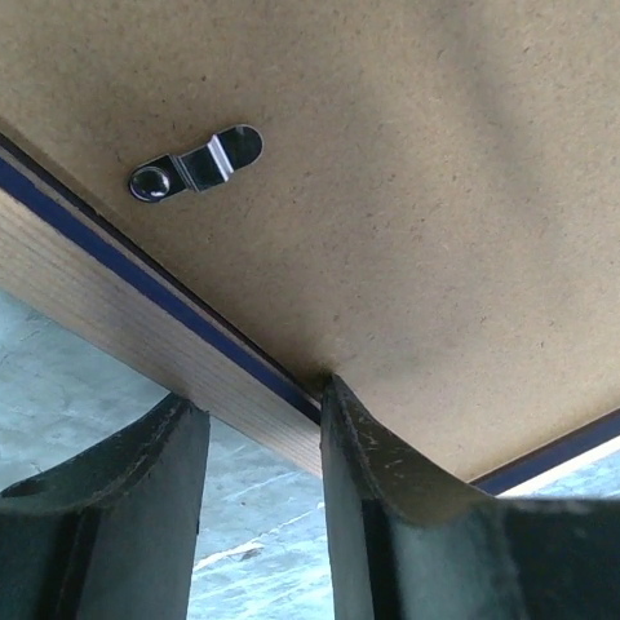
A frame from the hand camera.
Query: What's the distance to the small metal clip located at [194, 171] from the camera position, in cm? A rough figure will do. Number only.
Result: 11
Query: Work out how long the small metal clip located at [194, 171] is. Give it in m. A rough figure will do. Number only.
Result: 0.03
